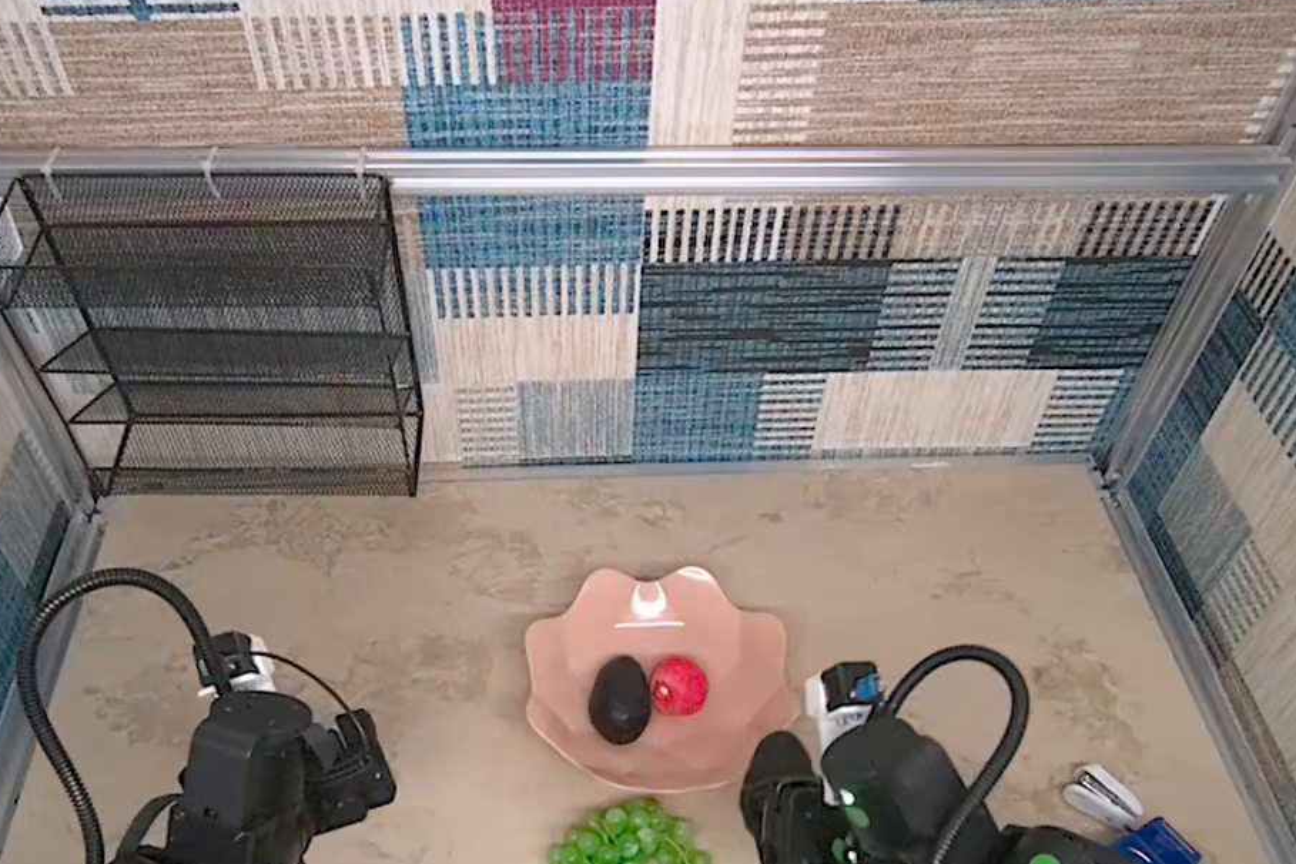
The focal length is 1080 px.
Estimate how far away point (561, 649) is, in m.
1.033
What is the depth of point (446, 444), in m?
1.242
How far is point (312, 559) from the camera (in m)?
1.160
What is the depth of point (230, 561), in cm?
116.8
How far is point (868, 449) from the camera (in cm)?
126.8
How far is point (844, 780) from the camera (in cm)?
61.0
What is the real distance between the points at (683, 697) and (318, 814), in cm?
39.7
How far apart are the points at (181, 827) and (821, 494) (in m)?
0.832
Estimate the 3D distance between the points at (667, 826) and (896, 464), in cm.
58.3
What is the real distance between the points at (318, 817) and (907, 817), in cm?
37.1
